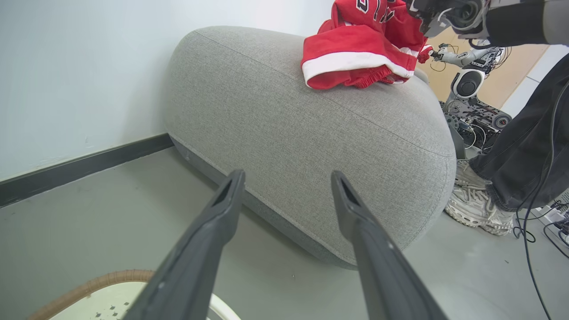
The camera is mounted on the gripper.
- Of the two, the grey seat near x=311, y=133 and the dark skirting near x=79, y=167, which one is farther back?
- the dark skirting
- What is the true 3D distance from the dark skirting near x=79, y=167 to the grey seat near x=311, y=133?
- 47.5 cm
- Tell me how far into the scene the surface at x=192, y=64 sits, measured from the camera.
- 37.2 cm
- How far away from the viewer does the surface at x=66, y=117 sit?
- 36.8 cm
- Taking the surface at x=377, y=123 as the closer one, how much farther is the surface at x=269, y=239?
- 19.3 cm
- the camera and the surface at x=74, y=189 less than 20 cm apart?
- no
